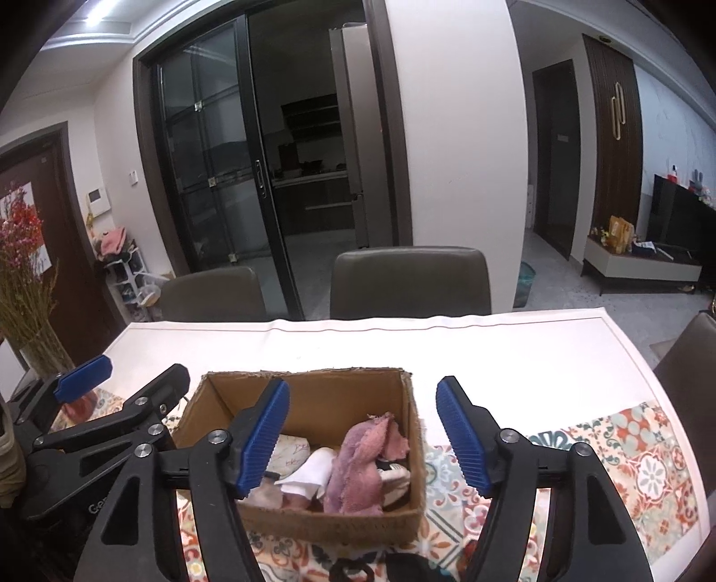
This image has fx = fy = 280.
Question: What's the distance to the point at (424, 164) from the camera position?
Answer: 43.7 in.

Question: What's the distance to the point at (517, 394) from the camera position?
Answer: 14.9 in.

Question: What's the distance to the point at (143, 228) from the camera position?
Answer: 55.4 in.

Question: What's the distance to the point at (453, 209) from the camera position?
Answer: 47.7 in.

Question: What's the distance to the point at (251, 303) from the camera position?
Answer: 26.0 in.

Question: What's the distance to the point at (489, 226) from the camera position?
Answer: 48.4 in.

